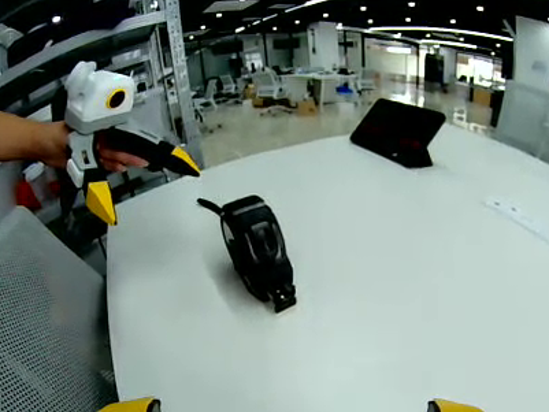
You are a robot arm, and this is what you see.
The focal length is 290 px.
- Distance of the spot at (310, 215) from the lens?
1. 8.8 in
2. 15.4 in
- 2
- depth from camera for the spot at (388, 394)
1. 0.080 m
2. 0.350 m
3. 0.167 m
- 3
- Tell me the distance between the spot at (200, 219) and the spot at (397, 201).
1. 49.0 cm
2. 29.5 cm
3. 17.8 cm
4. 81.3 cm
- 2
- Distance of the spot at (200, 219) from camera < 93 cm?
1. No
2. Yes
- 2
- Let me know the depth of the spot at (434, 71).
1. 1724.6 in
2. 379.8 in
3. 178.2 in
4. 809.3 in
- 3
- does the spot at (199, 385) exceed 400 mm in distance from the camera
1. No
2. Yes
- 1
